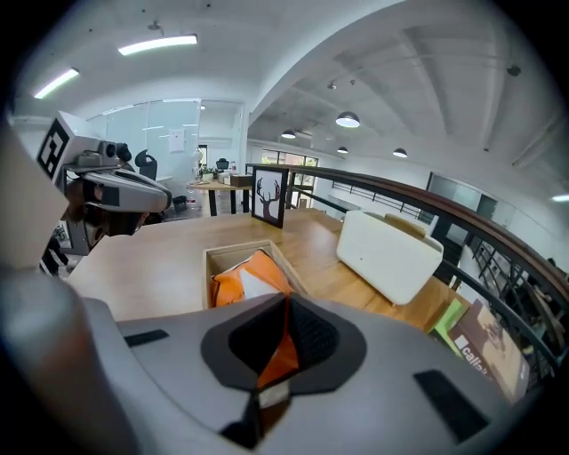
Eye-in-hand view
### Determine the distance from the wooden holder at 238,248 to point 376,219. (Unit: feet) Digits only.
0.9

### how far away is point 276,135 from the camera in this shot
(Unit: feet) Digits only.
18.1

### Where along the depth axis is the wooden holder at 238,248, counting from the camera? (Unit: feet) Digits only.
0.7

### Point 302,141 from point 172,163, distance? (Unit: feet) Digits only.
18.2

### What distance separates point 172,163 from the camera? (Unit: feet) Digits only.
8.0

